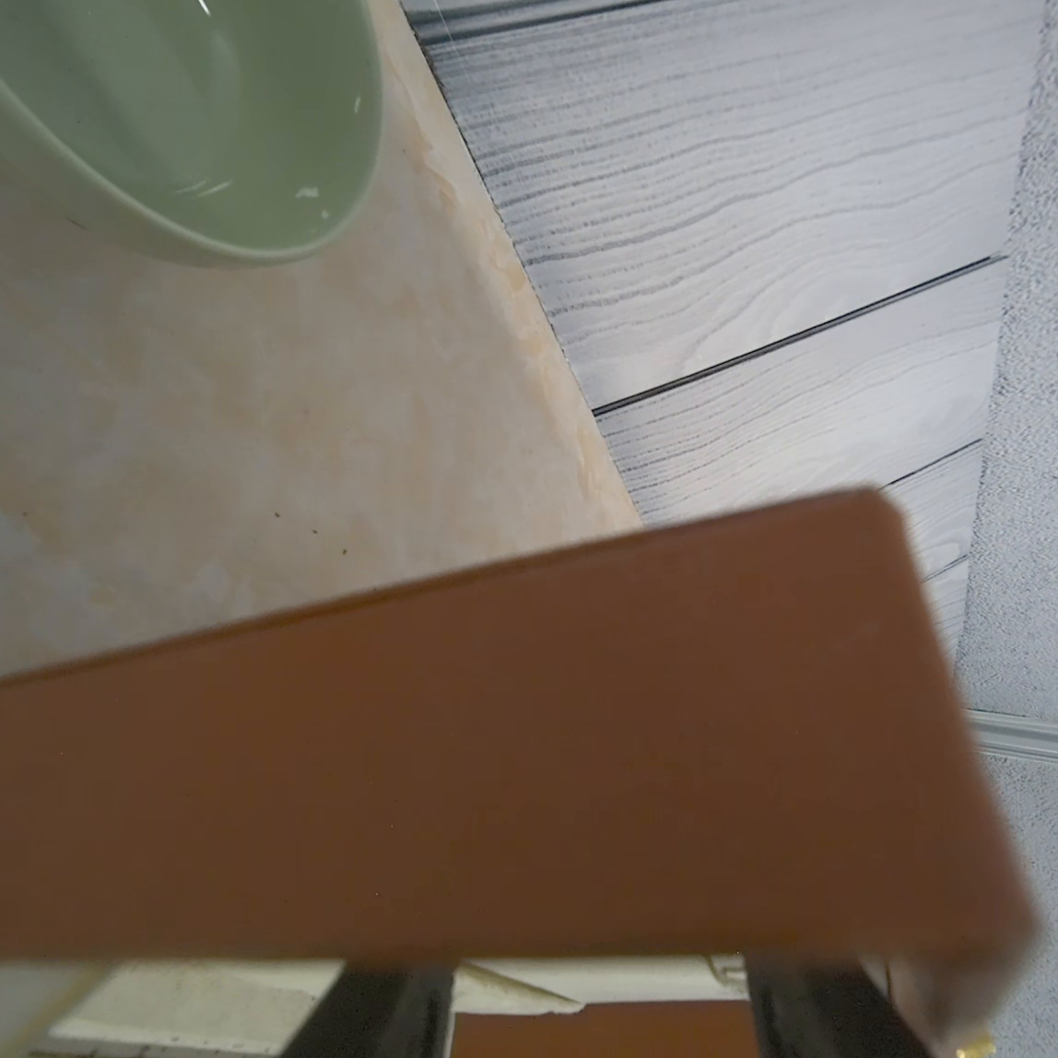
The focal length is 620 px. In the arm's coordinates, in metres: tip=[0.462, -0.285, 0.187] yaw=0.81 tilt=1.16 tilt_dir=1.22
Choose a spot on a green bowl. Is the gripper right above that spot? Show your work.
Green bowl: at (170, 87)
Going straight down, the gripper lands at: (29, 715)
Offset right in the image ≈ 0.034 m
Offset up in the image ≈ 0.160 m
Image right, in the arm's axes = (cos(yaw), sin(yaw)) = (cos(0.81), sin(0.81)) = (0.689, 0.724)
Image up, in the arm's axes = (-sin(yaw), cos(yaw)) = (-0.724, 0.689)
Move = offset right · image right + offset up · image up = 0.034 · (0.689, 0.724) + 0.160 · (-0.724, 0.689) = (-0.092, 0.135) m
Goal = tip + move = (0.462, -0.285) + (-0.092, 0.135) = (0.370, -0.150) m
Length of the move = √((-0.092)² + 0.135²) = 0.163 m
Lined up (within 0.02 m)? 0.163 ≥ 0.02, so no
